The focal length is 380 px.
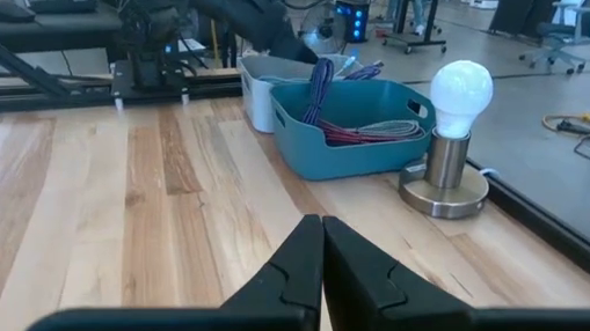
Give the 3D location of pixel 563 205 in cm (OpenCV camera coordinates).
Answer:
(144.4, 21.5, 205.0)

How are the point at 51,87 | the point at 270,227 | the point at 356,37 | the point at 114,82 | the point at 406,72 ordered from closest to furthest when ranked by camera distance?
the point at 270,227, the point at 51,87, the point at 114,82, the point at 406,72, the point at 356,37

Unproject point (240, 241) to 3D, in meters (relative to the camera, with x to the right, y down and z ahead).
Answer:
(-0.052, 0.072, 0.357)

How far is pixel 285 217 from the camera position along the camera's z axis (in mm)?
393

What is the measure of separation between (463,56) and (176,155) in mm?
4860

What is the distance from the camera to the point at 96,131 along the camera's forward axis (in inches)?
20.94

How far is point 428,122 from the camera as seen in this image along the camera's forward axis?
49.2 centimetres

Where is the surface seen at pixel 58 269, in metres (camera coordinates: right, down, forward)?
(-0.198, 0.087, 0.310)

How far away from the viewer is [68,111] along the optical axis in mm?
586

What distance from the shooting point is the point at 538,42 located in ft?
15.807

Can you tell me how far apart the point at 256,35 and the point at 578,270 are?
0.453 metres

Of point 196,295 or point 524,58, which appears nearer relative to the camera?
point 196,295

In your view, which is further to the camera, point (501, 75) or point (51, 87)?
point (501, 75)

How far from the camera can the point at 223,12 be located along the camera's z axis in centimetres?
51.9

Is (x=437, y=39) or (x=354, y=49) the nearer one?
(x=354, y=49)

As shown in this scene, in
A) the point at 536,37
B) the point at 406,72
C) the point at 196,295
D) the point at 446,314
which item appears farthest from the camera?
the point at 536,37

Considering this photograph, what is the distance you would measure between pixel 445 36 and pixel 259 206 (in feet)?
18.276

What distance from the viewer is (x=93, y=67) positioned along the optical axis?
31.70 inches

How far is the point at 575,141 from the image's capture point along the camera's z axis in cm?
276.2

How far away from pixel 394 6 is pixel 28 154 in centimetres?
506.7

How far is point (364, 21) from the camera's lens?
4299 millimetres

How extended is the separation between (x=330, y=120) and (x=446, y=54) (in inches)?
179.60

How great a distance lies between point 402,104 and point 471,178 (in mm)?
157
